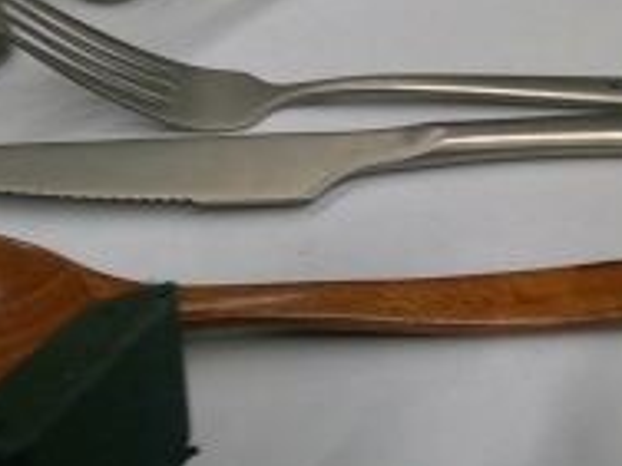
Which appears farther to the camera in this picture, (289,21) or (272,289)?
(289,21)

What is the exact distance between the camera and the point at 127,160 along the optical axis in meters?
0.170

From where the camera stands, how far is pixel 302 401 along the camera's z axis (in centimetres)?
13.5

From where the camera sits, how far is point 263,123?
7.36 inches

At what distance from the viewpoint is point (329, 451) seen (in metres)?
0.129

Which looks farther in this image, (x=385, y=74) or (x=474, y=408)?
(x=385, y=74)

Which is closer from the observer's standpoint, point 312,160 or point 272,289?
point 272,289

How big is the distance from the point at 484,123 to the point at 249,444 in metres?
0.099

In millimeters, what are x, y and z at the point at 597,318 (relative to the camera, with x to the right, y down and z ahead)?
(60, 18, 142)

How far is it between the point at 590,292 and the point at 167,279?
89 millimetres

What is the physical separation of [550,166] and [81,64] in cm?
11.7

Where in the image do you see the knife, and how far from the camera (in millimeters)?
(263, 163), 172 millimeters

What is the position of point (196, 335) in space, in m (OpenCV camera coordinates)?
(-0.022, 0.020, 0.145)

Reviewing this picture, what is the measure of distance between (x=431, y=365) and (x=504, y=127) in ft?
0.231

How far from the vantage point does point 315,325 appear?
14.0 centimetres

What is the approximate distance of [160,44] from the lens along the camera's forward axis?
8.10 inches

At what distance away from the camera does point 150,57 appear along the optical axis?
0.635ft

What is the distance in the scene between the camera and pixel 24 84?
193 millimetres
